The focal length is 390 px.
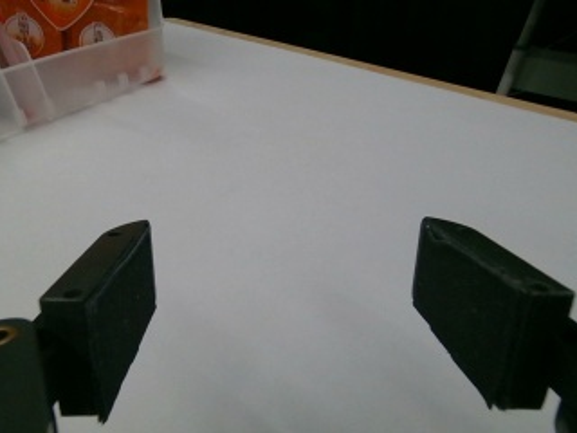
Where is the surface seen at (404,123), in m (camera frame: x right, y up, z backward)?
(0.094, 0.076, -0.331)

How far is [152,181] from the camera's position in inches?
10.04

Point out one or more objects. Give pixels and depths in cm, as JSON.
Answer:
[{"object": "bin", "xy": [6, 100], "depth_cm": 27.7}]

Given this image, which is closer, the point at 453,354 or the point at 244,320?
the point at 453,354

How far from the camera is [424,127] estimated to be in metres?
0.328

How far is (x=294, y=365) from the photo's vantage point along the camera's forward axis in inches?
6.24

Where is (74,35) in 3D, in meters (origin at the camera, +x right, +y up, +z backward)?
(-0.202, 0.172, -0.351)

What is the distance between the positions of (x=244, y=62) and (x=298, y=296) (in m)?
0.338

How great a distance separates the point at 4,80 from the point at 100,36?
0.116 m

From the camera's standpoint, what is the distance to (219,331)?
0.169m

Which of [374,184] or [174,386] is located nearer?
[174,386]

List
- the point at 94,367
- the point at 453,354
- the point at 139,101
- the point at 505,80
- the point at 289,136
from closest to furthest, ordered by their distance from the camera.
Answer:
1. the point at 94,367
2. the point at 453,354
3. the point at 289,136
4. the point at 139,101
5. the point at 505,80

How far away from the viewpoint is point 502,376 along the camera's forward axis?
7.5cm

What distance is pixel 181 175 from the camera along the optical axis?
26.1 cm

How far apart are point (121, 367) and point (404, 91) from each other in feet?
1.229

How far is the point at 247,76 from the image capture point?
40.6 cm

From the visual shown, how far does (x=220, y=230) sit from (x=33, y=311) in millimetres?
100

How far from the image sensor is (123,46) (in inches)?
13.33
